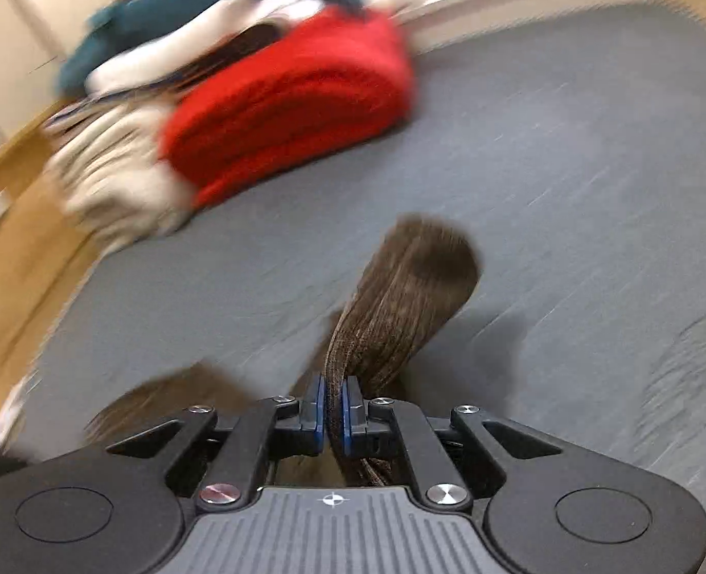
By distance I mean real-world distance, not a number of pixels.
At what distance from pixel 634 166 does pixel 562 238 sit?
13.7cm

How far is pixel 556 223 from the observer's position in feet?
1.040

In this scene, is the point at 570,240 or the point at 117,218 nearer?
the point at 570,240

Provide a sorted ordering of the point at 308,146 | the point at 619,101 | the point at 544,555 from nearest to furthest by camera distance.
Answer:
the point at 544,555 → the point at 619,101 → the point at 308,146

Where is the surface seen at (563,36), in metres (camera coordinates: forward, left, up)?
(0.594, -0.446, 0.524)

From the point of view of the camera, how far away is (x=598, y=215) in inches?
11.68

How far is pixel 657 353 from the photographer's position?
19.6cm

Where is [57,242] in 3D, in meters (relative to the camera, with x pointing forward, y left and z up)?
(1.006, 0.985, 0.155)

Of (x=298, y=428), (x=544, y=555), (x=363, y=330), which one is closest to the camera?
(x=544, y=555)

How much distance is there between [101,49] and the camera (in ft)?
2.434

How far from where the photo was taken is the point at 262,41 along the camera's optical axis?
0.653 meters

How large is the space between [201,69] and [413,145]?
0.523 m

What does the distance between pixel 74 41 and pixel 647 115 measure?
1.726 meters

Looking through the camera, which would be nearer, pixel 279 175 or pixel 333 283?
pixel 333 283

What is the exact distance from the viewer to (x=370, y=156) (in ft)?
1.961

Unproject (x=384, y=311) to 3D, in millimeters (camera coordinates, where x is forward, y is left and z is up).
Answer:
(154, -13, -10)

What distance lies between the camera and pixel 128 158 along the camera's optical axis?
825 mm

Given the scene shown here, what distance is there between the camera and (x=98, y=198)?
2.844 ft

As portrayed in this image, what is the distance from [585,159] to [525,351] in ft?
0.805

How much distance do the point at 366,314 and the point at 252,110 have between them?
62.6 cm

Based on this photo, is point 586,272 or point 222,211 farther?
point 222,211

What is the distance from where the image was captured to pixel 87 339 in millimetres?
709

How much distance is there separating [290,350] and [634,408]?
1.005ft
